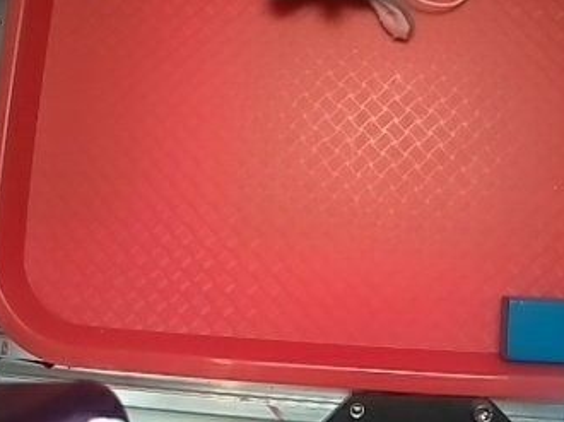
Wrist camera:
1. Please compute the straight-line distance between the spot at pixel <163, 103> and the spot at pixel <383, 262>. Give it in millimetres. Digits only.
139
2. distance from camera to the spot at pixel <368, 62>? Give it in millimetres. Digits only.
281
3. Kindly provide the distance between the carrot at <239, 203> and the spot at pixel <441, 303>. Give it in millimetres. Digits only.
No carrot in view
4. Find the real distance, not the image one, between the spot at pixel <537, 332> and the tray at <327, 190>. Give it in millimetres. Digits only.
118
